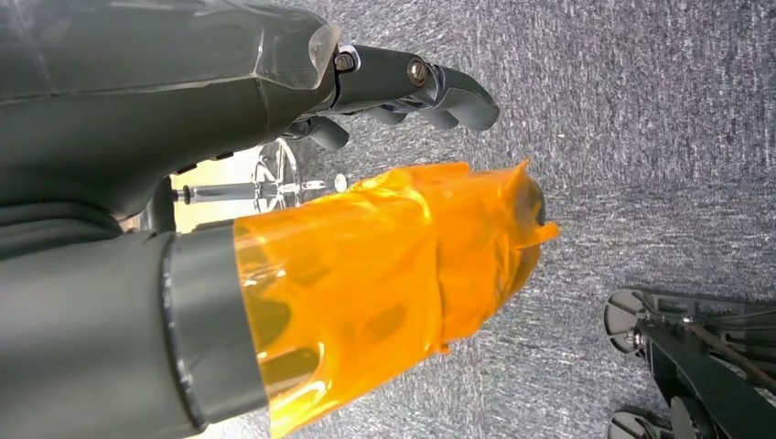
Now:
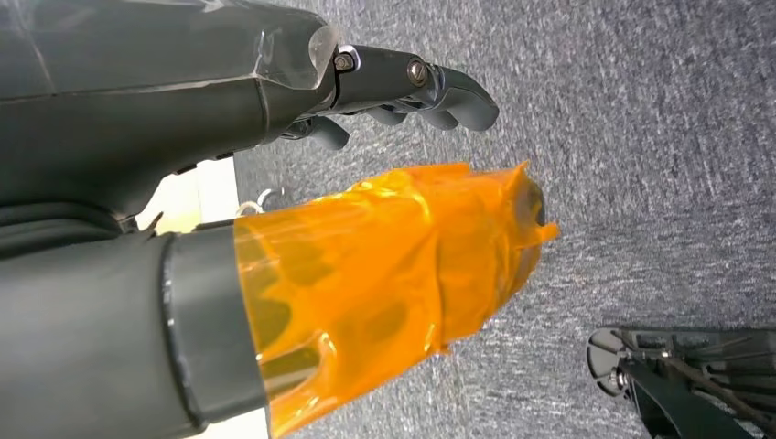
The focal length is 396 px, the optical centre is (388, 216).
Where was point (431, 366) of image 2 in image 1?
hidden
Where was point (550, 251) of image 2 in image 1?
[581, 209]
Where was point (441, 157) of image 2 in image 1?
hidden
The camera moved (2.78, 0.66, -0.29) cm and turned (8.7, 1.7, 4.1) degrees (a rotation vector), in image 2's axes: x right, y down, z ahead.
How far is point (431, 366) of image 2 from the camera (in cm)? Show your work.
Same point in image 1: hidden, so can't triangulate
Depth by eye ~ 77.0 cm
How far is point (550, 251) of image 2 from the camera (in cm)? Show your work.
Same point in image 1: (581, 209)
Lens distortion: small
With the camera's turn undone = (581, 209) rotated by (-8.7, -1.7, -4.1) degrees = (569, 256)
Shift in x = 569 - 550 = 19 px
Pixels from centre = 569 - 388 = 181 px
Depth = (focal length * move right - pixels from centre * move ahead) / shift = (396 * 2.78 - 181 * (-0.29)) / 19 = (1100.88 - (-52.49)) / 19 = 1153.37 / 19 = 60.7 cm
